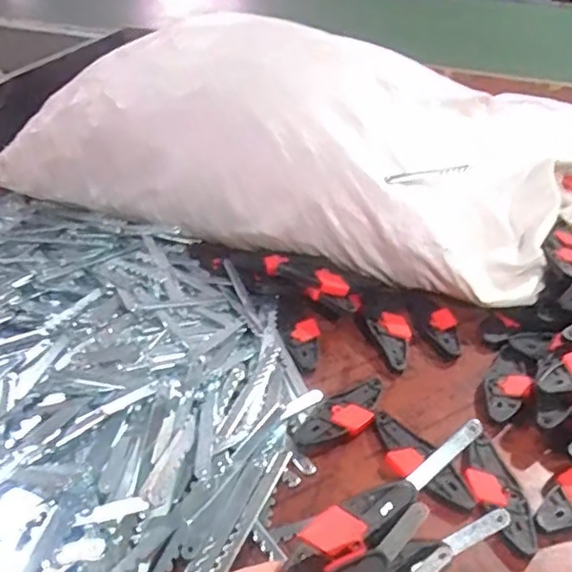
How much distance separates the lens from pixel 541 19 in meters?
1.437

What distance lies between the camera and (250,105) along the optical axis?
72.9 centimetres

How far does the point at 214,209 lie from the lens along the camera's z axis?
749 millimetres

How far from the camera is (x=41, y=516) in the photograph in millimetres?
460

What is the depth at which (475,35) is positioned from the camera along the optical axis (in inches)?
55.49

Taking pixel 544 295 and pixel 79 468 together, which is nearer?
pixel 79 468

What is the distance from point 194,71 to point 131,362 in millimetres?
385

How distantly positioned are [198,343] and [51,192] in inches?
14.03

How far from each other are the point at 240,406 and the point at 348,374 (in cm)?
13.7

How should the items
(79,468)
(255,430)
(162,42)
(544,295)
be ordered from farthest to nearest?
(162,42) → (544,295) → (255,430) → (79,468)

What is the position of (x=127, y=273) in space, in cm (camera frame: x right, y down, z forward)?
(-18.7, -1.5, 69.1)

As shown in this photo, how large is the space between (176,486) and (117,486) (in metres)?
0.048

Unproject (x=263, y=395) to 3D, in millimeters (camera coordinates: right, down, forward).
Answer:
(-23, 111, 586)

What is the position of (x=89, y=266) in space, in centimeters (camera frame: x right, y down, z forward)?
(-23.6, -2.3, 70.6)

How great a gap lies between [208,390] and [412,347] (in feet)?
0.809

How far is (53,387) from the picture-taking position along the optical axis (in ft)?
1.762

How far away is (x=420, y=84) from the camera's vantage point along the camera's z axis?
0.812 meters

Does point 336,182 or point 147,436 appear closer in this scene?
point 147,436

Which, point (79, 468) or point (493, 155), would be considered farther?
point (493, 155)

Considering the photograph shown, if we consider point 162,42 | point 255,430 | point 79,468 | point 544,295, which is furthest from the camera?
point 162,42

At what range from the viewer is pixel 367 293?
72.1 cm

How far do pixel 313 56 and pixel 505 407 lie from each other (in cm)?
49.3

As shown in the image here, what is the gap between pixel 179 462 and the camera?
0.501m
